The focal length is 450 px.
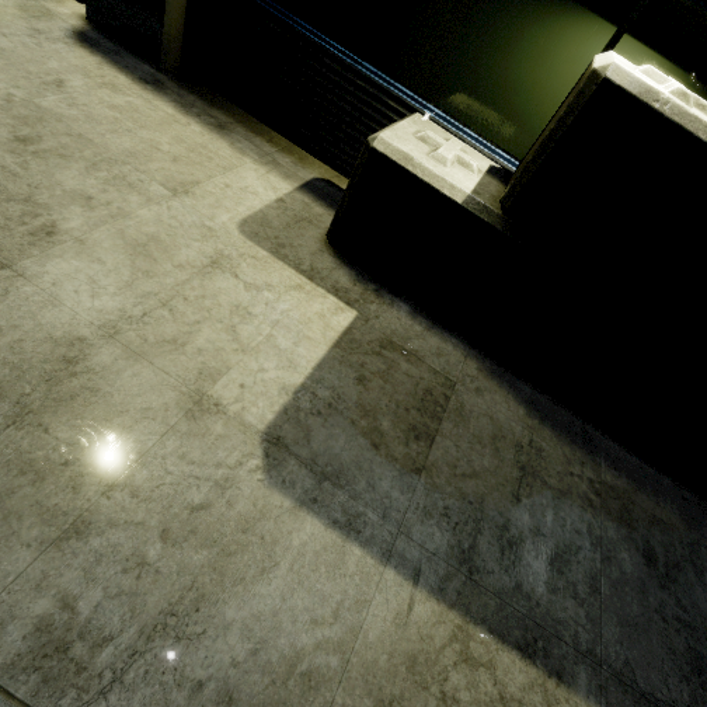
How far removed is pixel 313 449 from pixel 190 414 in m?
0.67

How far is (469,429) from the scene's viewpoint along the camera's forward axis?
119 inches

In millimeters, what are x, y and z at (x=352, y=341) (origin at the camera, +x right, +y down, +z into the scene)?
(4, -87, 3109)

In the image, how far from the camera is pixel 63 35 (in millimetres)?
4135

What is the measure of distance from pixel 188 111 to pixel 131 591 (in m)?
4.00

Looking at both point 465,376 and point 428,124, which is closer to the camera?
point 465,376

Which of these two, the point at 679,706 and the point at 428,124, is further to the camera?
the point at 428,124

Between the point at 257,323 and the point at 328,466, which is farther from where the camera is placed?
the point at 257,323

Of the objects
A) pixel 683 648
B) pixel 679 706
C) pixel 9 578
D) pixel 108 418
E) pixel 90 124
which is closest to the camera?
pixel 9 578

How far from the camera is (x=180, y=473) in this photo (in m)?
2.13

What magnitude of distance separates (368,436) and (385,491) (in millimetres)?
334

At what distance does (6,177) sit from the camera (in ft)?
9.30

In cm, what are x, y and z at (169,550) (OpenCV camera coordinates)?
(-76, 82, 193)

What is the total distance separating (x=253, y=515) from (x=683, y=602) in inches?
109

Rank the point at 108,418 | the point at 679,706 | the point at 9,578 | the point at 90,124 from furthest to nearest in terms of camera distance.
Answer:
the point at 90,124 > the point at 679,706 > the point at 108,418 > the point at 9,578

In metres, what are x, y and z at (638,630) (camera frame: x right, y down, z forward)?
(1.64, 1.58, 2.54)

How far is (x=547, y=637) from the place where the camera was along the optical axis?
2.31m

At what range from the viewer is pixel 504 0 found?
10.8 feet

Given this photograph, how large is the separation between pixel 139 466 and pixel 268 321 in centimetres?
118

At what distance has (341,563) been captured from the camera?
216 centimetres

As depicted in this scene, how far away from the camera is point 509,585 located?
2.41 m

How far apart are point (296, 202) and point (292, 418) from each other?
2.18 metres

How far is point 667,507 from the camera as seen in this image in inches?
130
